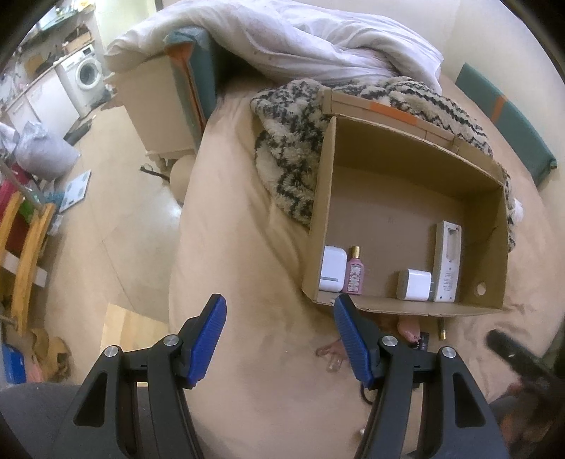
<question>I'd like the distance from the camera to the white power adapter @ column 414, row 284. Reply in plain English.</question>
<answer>Its depth is about 24.2 centimeters.</answer>
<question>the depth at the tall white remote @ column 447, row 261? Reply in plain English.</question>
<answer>I'd say 25.1 centimeters.</answer>
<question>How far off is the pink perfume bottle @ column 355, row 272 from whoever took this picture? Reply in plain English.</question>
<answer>25.9 centimeters, roughly.</answer>
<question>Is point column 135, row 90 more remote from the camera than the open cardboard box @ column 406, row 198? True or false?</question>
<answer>true</answer>
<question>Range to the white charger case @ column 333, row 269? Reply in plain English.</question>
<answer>25.3 centimeters.</answer>
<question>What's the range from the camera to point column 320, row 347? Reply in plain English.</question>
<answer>22.9 centimeters, roughly.</answer>
